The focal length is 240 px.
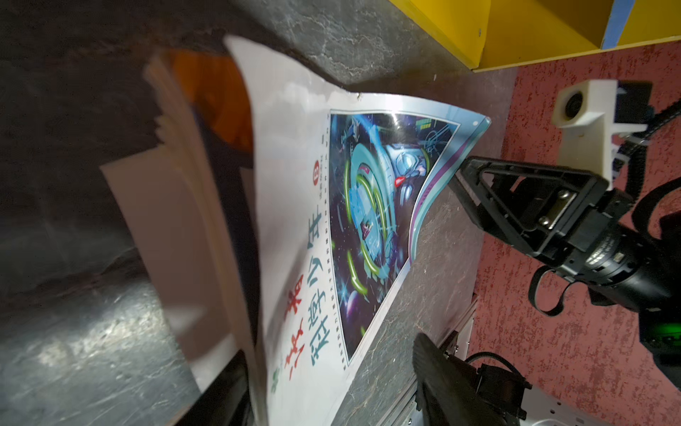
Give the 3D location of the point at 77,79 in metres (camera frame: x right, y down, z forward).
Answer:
(-0.090, -0.042, 0.082)

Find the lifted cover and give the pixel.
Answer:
(332, 221)

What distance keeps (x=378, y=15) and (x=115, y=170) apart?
0.647 ft

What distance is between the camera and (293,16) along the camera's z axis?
13.5 cm

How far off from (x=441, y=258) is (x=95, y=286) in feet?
1.38

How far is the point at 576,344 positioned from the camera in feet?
1.92

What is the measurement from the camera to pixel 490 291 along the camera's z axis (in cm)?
70.7

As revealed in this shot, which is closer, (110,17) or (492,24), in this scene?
(110,17)

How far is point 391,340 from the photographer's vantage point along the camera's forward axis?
1.037ft

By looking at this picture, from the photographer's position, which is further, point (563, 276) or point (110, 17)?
point (563, 276)

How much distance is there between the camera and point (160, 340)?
4.52 inches

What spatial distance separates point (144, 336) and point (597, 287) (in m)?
0.32

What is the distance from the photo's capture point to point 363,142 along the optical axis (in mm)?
179

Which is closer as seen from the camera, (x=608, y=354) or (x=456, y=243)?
(x=456, y=243)

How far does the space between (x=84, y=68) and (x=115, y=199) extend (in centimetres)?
4.4

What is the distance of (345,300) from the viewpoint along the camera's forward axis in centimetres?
18.3

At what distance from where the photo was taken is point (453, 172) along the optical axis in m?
0.24

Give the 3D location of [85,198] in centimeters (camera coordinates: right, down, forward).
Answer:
(-9.4, -0.5, 8.9)
